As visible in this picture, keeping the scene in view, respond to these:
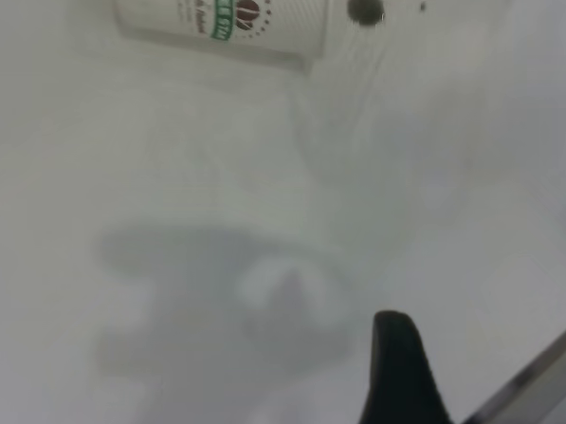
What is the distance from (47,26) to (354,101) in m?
0.205

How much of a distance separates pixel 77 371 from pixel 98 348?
0.018 metres

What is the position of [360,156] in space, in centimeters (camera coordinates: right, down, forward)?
(5.4, -3.9, 40.5)

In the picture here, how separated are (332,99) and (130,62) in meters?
0.136

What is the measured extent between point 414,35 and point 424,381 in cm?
36.2

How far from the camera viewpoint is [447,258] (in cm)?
41.0

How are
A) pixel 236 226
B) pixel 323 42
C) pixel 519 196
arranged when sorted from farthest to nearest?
pixel 519 196, pixel 236 226, pixel 323 42

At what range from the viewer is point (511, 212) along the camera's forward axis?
16.54 inches

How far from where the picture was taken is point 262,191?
392 millimetres

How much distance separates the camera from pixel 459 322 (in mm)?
409

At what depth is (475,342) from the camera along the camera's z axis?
409mm

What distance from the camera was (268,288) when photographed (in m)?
0.389

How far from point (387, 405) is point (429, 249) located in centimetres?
33.2

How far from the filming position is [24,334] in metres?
0.363

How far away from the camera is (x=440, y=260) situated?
0.409 m

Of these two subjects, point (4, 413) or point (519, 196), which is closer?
point (4, 413)

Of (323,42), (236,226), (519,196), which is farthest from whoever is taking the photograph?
(519,196)

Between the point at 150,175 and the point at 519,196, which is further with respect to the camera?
the point at 519,196

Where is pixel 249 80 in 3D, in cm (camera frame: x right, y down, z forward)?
(-2.2, -8.9, 39.6)

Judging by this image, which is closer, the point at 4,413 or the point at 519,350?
the point at 4,413

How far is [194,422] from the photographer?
1.234 feet

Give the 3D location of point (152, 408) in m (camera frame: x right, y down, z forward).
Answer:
(-0.083, 0.126, 0.373)

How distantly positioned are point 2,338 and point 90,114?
0.490 feet
